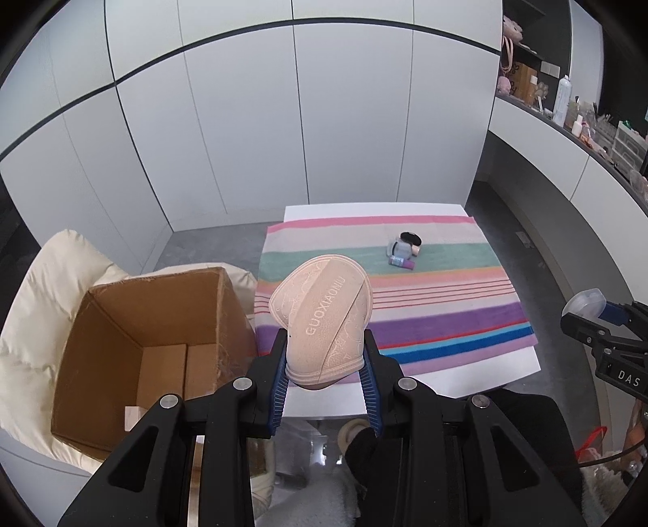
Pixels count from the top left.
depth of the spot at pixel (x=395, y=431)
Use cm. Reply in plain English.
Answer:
Its depth is about 6.6cm.
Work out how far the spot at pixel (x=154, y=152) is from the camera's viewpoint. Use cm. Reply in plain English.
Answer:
Around 96.7cm.
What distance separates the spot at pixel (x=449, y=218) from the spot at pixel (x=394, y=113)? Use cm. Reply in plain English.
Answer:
Straight line: 59.5cm.
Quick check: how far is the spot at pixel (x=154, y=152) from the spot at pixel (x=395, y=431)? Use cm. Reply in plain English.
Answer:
Somewhere around 144.6cm.
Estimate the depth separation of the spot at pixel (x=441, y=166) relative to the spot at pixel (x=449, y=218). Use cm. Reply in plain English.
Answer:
Around 43.4cm, I think.
